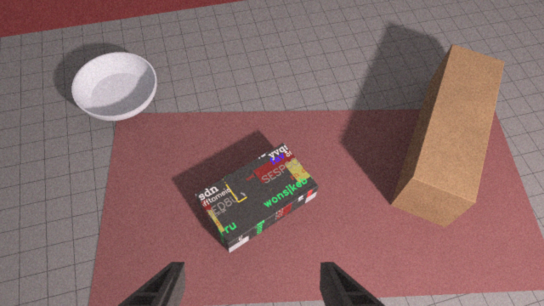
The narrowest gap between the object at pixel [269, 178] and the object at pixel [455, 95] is 3 in.
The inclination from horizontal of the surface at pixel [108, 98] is 0 deg.
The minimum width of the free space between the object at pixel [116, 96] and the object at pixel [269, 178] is 5 in.
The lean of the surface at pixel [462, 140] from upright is 90 deg.
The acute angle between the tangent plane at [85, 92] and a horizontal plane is 48 deg.
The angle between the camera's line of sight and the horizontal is 61 deg.
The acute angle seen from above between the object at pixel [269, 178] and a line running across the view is 35 deg.
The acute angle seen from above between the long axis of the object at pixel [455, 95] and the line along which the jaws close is 66 deg.
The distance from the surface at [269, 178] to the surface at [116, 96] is 9 in.
